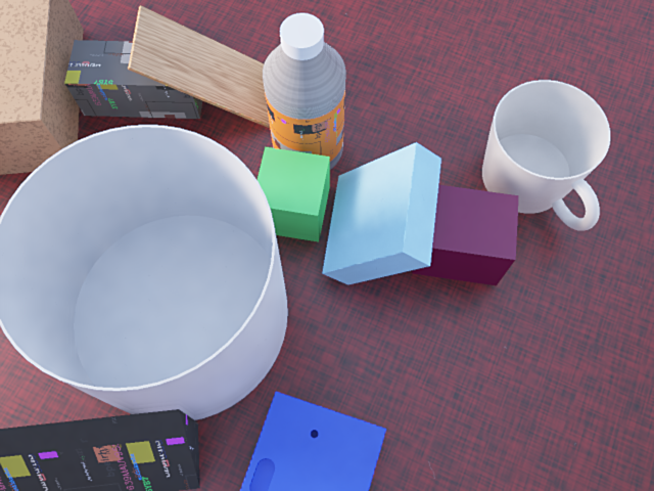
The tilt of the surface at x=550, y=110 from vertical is 6°.
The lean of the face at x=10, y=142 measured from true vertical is 0°.
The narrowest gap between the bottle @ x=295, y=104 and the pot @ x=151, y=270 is 0.070 m.
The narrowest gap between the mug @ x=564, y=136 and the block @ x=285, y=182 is 0.130 m.
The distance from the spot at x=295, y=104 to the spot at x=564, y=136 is 0.245 m.
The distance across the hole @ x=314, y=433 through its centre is 0.006 m.
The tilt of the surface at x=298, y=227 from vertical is 0°.
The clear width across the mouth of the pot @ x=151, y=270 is 0.172 m.
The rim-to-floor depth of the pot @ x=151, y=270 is 0.137 m.
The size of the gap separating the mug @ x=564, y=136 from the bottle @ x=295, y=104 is 0.119 m.
